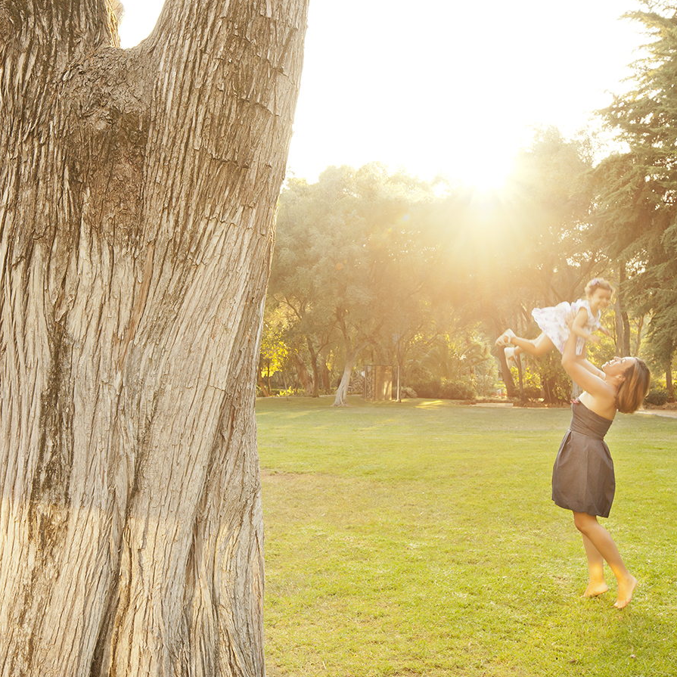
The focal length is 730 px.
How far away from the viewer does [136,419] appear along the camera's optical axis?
2694 mm

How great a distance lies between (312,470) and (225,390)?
10914 millimetres

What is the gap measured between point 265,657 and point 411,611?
4.55 feet

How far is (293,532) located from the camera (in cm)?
849

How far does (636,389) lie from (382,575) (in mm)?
2791

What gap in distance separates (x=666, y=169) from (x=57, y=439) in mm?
26355

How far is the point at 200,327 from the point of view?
276 cm

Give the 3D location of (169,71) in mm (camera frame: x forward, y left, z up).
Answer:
(2748, 621, 959)

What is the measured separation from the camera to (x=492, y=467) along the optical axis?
537 inches

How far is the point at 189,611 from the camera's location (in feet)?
9.04

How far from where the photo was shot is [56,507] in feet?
8.35

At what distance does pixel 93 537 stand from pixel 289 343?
45610 millimetres

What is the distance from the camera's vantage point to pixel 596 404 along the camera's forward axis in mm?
5976

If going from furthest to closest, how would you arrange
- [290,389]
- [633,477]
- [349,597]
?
[290,389]
[633,477]
[349,597]

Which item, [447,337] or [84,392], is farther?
[447,337]

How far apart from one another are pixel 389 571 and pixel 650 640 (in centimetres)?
246

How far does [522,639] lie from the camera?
16.7 ft

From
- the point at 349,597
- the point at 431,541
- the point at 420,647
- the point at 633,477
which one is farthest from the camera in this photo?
the point at 633,477

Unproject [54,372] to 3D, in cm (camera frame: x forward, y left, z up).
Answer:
(265, 106, -13)

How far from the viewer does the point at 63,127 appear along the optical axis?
2684mm

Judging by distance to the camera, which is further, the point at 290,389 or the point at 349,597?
the point at 290,389

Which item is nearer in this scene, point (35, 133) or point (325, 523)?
point (35, 133)

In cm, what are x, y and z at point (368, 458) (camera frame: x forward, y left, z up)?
(1509, -63, -255)
